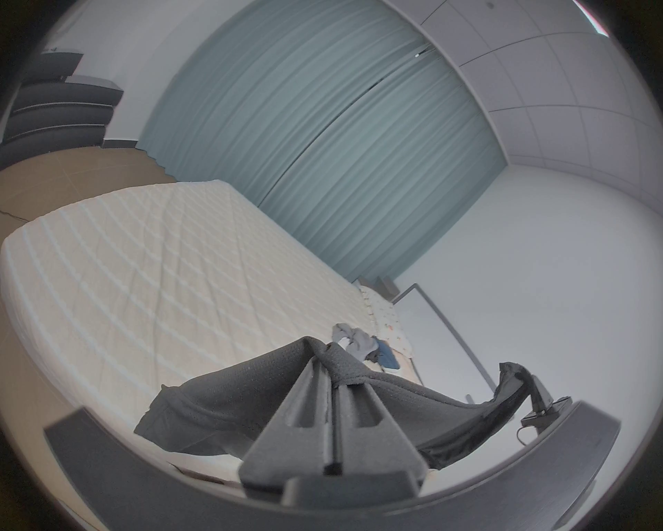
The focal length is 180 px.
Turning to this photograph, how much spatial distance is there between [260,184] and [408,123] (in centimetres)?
151.7

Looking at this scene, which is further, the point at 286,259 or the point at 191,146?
the point at 191,146

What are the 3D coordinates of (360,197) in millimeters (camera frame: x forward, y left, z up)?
(1652, -282, 650)

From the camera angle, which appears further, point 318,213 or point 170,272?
point 318,213

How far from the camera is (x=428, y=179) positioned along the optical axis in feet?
5.287

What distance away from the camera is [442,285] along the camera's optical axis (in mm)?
1548

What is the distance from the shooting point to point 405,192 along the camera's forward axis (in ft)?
5.445

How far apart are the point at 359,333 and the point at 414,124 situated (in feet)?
6.160

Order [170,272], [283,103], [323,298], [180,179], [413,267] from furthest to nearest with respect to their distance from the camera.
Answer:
[413,267]
[180,179]
[283,103]
[323,298]
[170,272]

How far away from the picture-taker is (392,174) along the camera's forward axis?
1.568 metres

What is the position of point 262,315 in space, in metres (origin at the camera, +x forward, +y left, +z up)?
(0.607, 0.245, -0.180)

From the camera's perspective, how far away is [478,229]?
1530 millimetres

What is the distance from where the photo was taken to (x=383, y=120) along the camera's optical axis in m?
1.325

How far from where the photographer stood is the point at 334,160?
4.822 ft

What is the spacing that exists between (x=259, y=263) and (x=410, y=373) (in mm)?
1253

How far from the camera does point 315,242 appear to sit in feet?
5.957

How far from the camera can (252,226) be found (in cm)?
104.8

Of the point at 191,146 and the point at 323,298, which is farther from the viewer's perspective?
the point at 191,146

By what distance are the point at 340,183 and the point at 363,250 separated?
727 millimetres

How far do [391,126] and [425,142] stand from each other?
1.291 feet

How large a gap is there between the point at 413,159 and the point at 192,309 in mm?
1995

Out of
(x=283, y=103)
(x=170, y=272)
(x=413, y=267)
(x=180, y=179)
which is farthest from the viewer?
(x=413, y=267)

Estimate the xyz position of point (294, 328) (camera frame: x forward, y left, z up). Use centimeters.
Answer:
(67.9, 14.6, -24.9)
